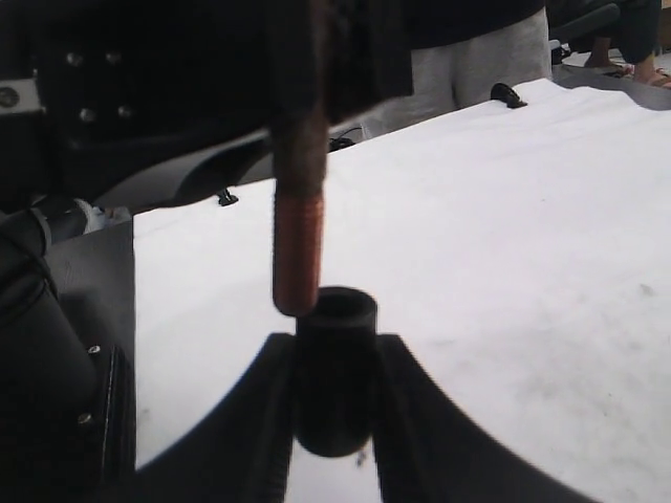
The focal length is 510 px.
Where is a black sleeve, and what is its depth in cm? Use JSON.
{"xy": [333, 372], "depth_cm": 10.6}
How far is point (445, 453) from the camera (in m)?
0.072
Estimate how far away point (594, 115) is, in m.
0.608
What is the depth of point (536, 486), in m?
0.064
